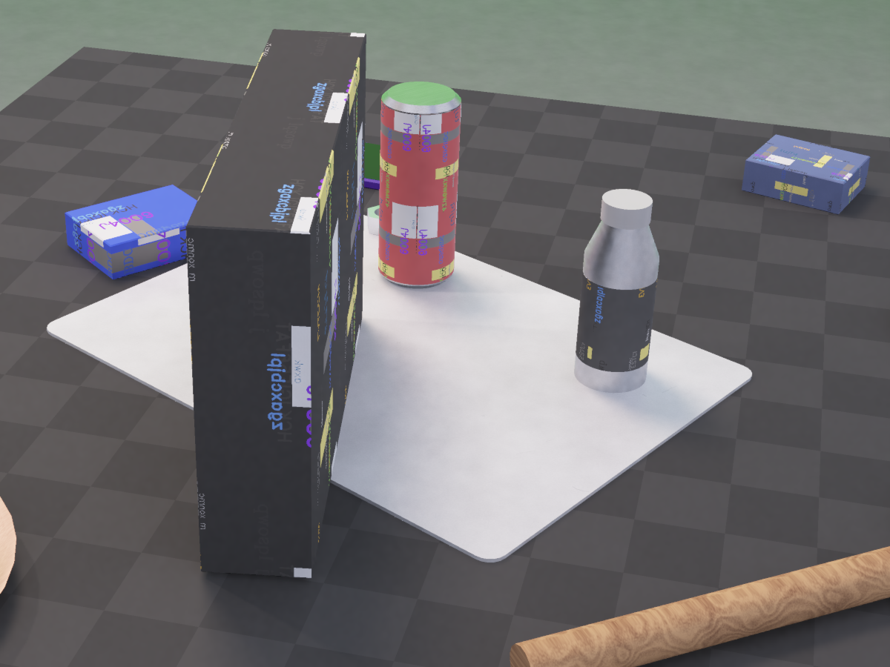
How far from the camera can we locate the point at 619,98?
3.422 metres

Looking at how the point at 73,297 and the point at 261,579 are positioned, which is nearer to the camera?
the point at 261,579

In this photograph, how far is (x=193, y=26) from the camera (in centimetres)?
373.3

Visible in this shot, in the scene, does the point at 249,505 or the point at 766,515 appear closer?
the point at 249,505

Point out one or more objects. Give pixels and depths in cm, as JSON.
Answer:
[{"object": "can", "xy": [418, 184], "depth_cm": 107.9}]

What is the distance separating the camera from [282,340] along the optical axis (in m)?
0.767

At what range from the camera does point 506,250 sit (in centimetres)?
118.5

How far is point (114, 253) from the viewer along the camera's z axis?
3.650ft

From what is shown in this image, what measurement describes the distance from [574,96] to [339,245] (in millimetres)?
2598

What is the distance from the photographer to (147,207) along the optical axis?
1164 millimetres

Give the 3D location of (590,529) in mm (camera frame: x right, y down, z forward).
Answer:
(79, 107, 885)

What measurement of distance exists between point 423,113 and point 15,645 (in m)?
0.444

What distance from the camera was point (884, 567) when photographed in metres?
0.825

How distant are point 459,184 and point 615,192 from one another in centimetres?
32.2

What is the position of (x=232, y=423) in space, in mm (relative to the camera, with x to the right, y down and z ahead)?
(-103, 44, 790)

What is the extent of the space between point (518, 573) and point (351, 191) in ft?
0.807

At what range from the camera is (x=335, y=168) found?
841 mm

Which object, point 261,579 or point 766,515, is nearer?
point 261,579
